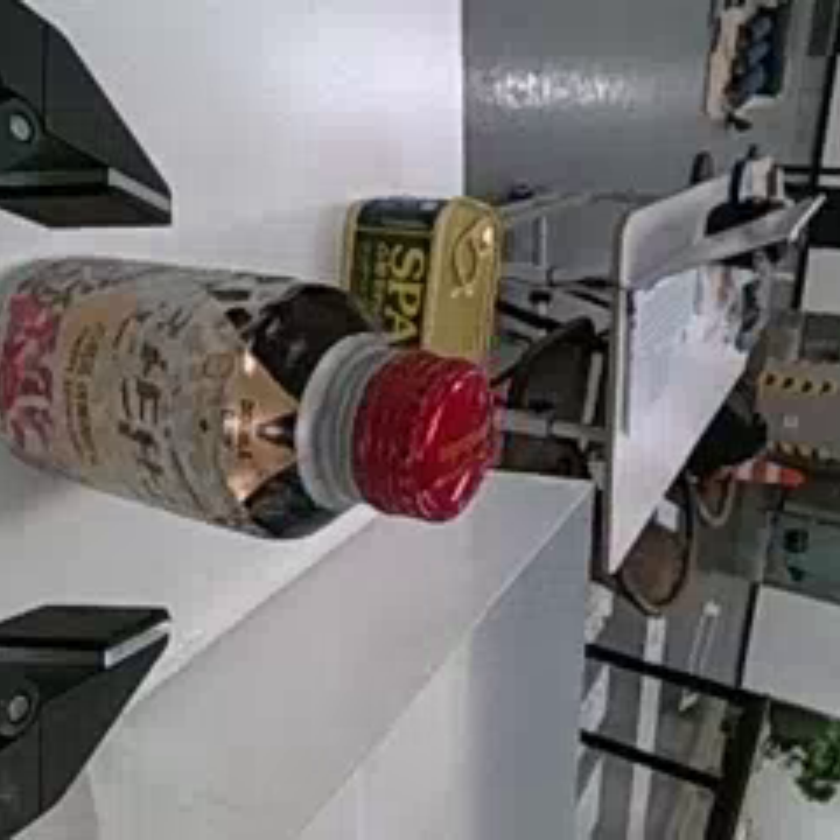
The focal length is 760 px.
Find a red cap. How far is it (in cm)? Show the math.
Location: (425, 414)
Opposite edges: (407, 517), (441, 359)
Apparent size = sqrt((441 - 407)^2 + (517 - 359)^2) = 162 px
Actual size ≈ 3.5 cm
Distance = focal length * actual size / apparent size = 760 * 3.5 / 162 = 16.4 cm
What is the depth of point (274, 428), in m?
0.163
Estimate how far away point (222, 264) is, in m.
0.272
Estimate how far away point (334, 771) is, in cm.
23.5
